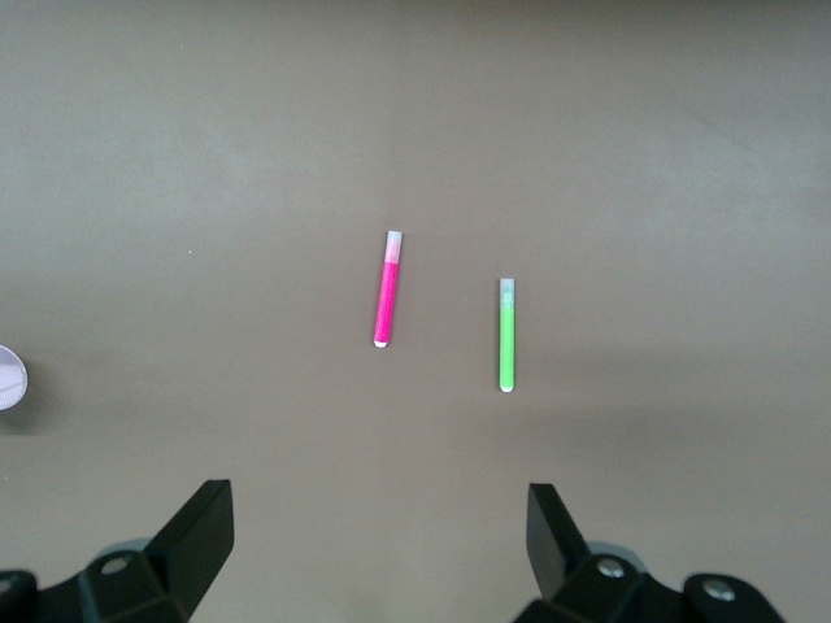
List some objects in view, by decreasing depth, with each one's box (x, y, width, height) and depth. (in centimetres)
pink marker: [374, 231, 29, 117]; 57.6 cm
green marker: [499, 278, 15, 114]; 57.6 cm
white round object: [0, 345, 27, 65]; 57.2 cm

